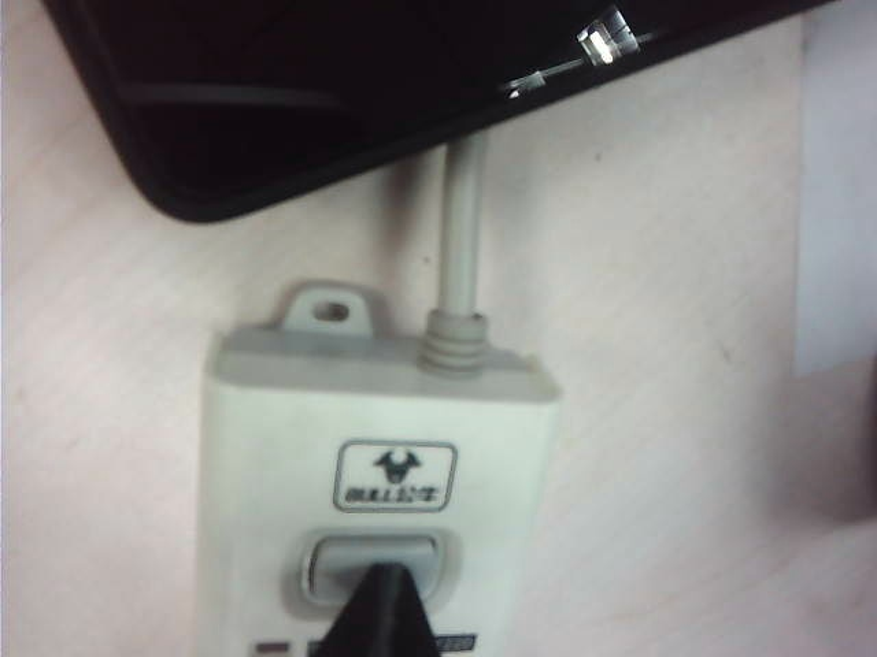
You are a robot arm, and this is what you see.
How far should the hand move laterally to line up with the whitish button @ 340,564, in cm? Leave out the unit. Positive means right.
-0.8
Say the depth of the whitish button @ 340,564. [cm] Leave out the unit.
10.0
